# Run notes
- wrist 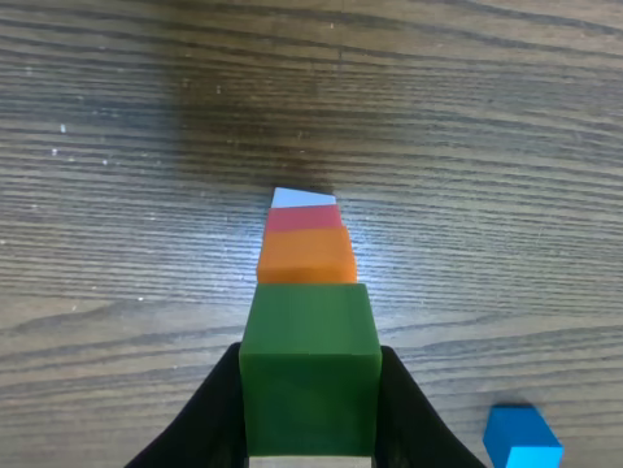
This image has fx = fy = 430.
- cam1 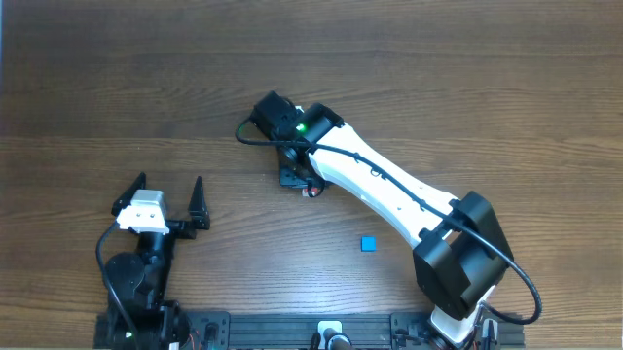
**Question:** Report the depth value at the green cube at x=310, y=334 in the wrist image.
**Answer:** about 3.3 inches

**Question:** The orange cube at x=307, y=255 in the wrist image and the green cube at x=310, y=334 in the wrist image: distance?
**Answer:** about 1.3 inches

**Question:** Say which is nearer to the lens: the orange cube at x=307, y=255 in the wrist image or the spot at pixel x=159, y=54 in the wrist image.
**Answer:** the orange cube at x=307, y=255 in the wrist image

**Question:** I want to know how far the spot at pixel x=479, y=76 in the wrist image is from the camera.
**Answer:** about 6.6 inches

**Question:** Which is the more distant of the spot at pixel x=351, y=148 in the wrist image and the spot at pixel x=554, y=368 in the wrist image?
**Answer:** the spot at pixel x=554, y=368 in the wrist image

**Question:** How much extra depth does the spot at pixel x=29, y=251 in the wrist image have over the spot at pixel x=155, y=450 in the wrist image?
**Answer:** about 5.0 inches

